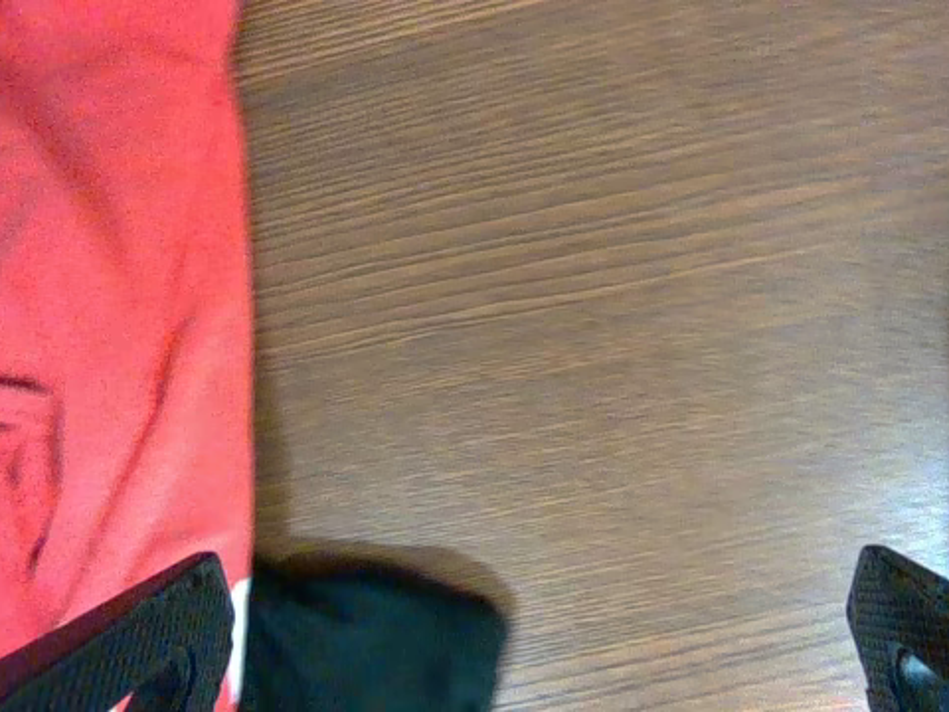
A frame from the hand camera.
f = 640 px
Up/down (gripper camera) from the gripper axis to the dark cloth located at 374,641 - Down.
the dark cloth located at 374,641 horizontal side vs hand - Left.
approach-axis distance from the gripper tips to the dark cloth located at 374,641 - 10.4 centimetres.
